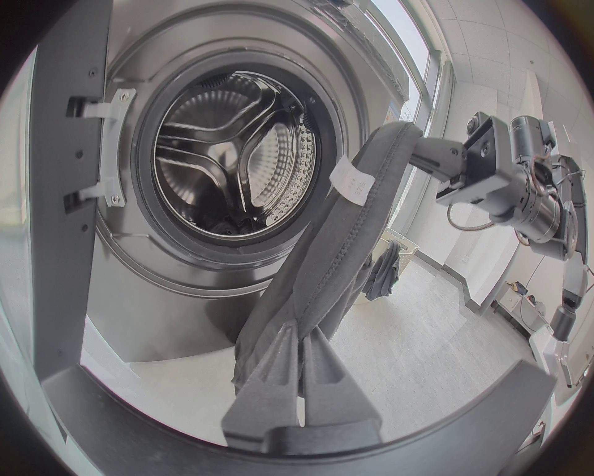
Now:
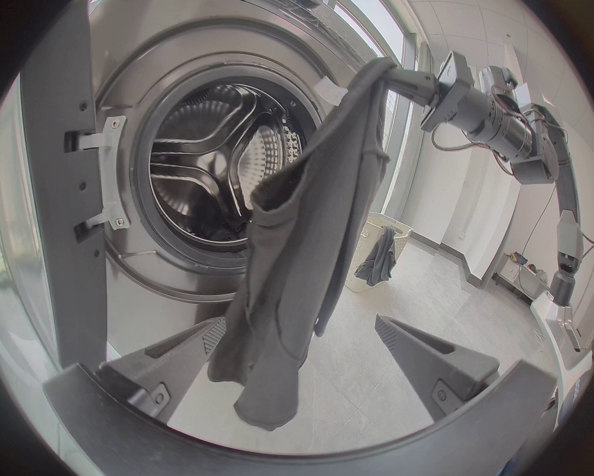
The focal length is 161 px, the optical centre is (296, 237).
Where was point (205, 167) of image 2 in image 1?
[216, 158]
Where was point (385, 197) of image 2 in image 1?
[393, 211]
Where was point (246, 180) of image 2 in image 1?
[256, 176]
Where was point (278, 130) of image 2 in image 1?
[294, 130]
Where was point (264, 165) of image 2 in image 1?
[275, 163]
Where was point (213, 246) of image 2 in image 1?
[211, 238]
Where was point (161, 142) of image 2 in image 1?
[175, 127]
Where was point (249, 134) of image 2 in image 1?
[264, 129]
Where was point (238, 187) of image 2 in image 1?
[246, 182]
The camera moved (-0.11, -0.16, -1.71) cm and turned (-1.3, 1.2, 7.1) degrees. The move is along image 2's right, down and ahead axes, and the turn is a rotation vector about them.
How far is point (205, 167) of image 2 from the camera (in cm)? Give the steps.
Same point in image 1: (216, 158)
Lens distortion: too large to triangulate
Depth by eye: about 39.6 cm
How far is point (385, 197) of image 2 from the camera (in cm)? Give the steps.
Same point in image 1: (393, 211)
Lens distortion: too large to triangulate
Depth by eye: about 184.6 cm
